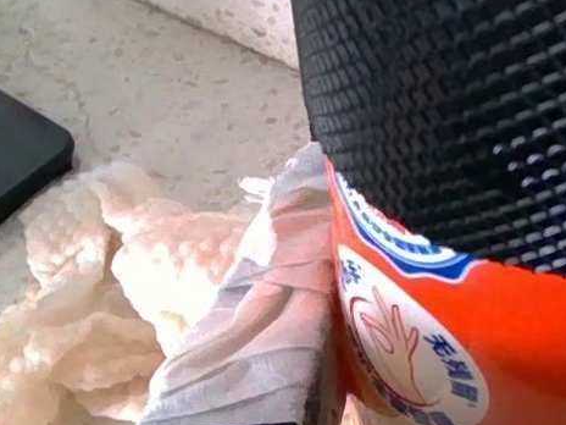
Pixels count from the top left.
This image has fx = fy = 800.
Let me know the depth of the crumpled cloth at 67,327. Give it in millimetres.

Approx. 140 mm

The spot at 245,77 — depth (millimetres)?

Approx. 214 mm

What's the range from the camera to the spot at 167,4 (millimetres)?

Approx. 222 mm

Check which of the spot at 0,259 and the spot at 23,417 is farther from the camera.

The spot at 0,259

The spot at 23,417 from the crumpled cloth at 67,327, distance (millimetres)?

Approx. 15 mm

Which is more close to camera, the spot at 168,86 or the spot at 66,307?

The spot at 66,307

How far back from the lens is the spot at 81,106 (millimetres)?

Approx. 200 mm

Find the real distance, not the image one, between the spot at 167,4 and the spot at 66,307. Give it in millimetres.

Approx. 108 mm

